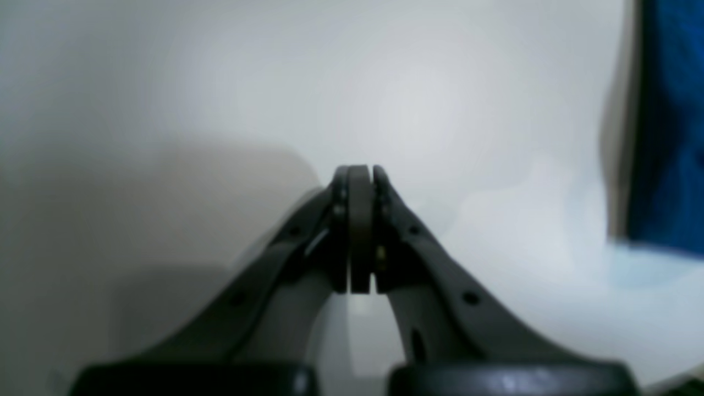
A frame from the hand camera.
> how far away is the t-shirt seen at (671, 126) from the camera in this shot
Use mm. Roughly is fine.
135
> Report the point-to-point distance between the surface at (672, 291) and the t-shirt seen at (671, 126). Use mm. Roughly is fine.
80
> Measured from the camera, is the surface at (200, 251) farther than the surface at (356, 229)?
yes
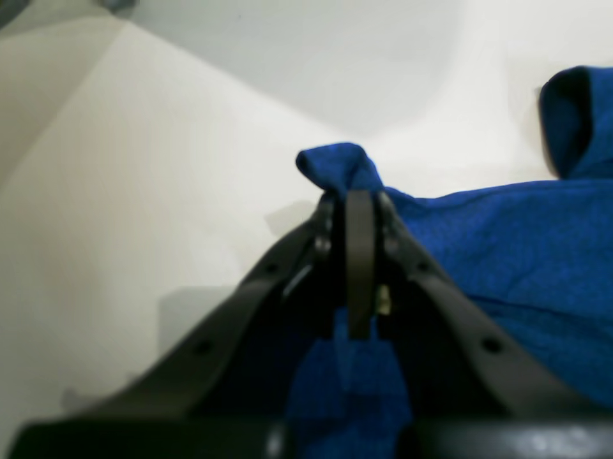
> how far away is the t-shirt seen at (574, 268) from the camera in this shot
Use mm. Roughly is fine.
136
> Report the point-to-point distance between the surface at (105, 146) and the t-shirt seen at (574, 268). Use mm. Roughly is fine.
241
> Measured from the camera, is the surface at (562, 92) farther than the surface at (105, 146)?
no
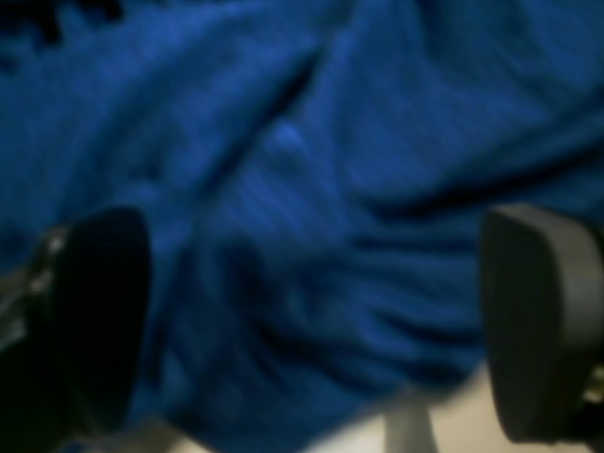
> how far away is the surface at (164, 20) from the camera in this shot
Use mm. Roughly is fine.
196
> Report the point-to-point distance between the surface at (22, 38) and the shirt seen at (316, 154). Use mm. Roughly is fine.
122
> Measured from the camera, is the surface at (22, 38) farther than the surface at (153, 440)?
yes
